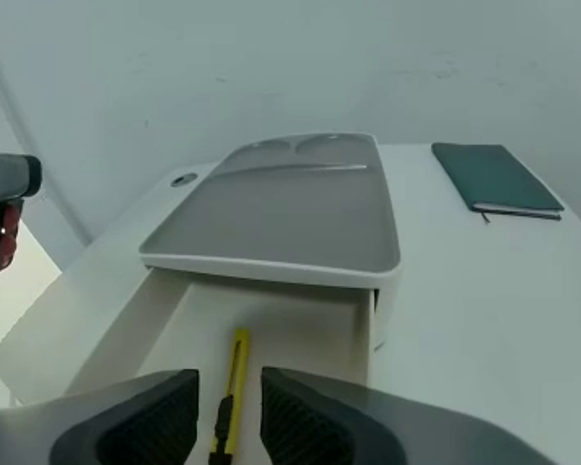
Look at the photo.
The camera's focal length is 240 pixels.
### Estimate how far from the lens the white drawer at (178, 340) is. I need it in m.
0.181 metres

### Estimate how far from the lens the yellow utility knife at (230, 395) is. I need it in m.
0.142 metres

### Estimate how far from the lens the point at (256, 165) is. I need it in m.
0.281 metres

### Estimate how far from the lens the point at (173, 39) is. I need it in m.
0.486 metres

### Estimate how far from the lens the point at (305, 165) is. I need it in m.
0.258 metres

